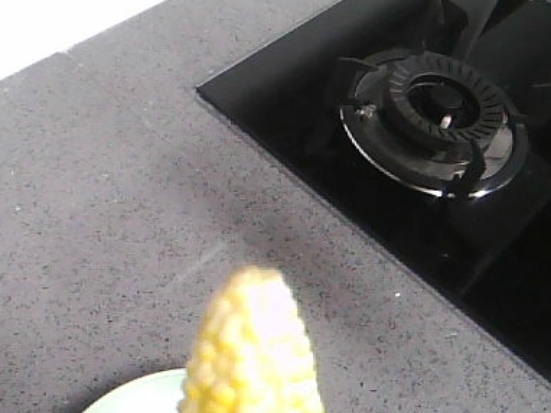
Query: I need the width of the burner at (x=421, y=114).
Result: 0.169 m
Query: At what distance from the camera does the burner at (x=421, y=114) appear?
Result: 0.630 m
